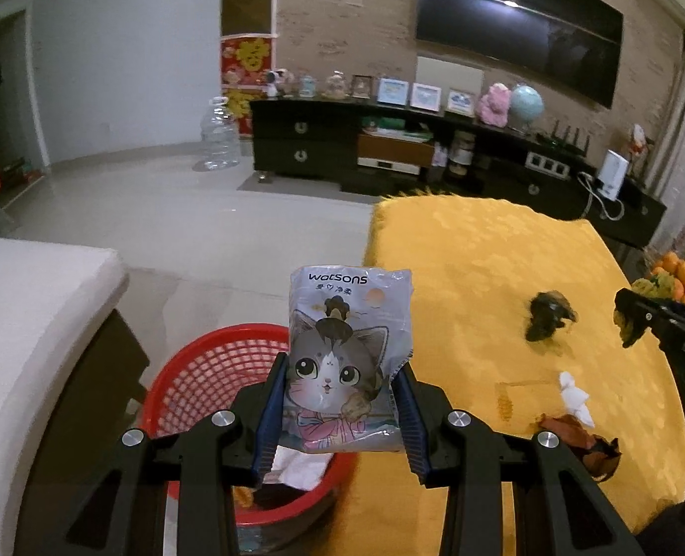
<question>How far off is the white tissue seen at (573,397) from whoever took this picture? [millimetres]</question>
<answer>Around 250mm.</answer>
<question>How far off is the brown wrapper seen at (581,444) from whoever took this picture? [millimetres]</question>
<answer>Around 184mm.</answer>
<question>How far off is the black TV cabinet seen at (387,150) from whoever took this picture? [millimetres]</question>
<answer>Around 1321mm.</answer>
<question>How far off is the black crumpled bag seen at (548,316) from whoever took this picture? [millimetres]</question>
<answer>Around 322mm.</answer>
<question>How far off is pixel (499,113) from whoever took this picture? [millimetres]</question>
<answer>Around 1087mm.</answer>
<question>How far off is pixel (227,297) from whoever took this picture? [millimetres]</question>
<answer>Around 889mm.</answer>
